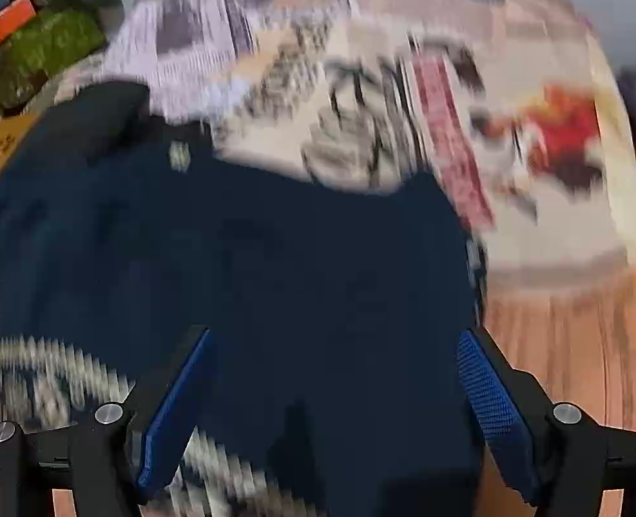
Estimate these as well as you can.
Q: Tell me the distance from the viewpoint to the spot at pixel (55, 57).
A: Around 117.1cm.
Q: Give me the range from the camera to the spot at pixel (133, 427).
A: Estimated at 7.1cm.
Q: Along the viewing direction, how far away is the spot at pixel (501, 412)?
A: Estimated at 8.0cm.
